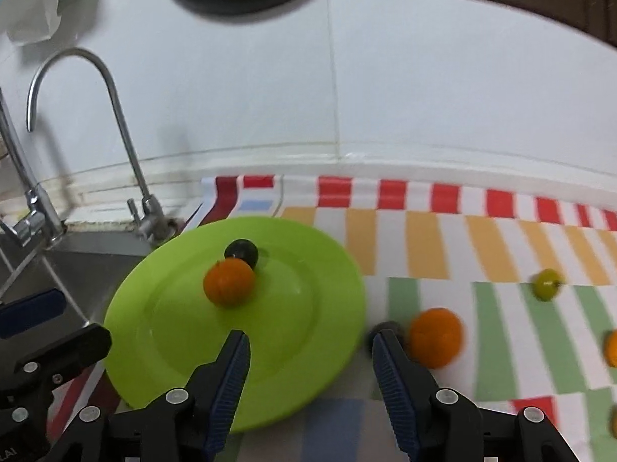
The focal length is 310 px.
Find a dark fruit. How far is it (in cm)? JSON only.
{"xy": [241, 252], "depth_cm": 27.0}
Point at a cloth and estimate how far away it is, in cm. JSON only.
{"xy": [533, 231], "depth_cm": 29.4}
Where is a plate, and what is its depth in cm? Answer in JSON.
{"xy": [185, 360], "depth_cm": 20.7}
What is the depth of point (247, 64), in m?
0.302
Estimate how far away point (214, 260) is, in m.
0.288
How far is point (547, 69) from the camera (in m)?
0.231
